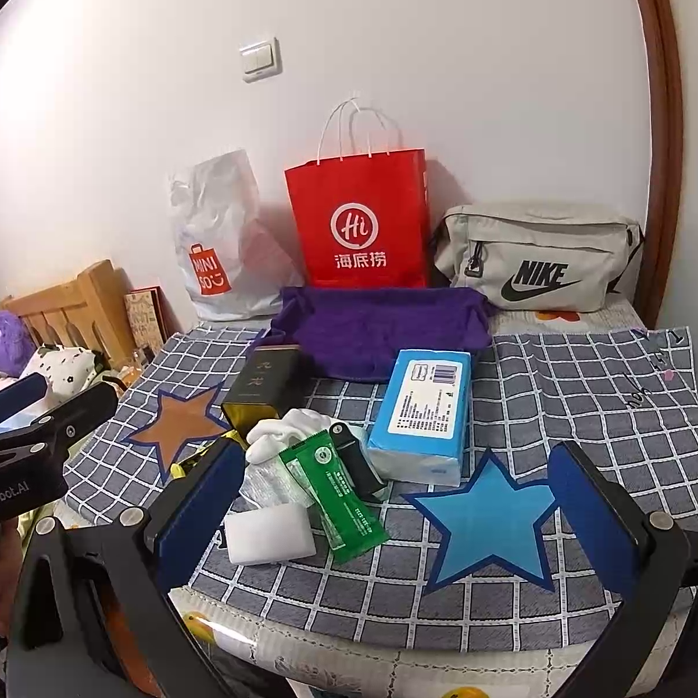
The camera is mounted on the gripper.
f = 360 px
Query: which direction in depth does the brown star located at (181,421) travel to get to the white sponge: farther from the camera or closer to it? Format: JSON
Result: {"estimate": "closer"}
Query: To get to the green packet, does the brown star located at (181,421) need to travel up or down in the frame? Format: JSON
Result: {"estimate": "down"}
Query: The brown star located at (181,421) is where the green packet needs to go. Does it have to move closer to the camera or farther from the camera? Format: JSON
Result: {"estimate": "farther"}
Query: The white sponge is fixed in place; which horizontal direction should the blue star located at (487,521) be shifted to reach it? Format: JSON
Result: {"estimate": "left"}
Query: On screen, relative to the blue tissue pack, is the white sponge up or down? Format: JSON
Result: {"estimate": "down"}
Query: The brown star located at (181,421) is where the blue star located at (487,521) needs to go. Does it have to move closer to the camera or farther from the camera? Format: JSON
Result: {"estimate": "farther"}
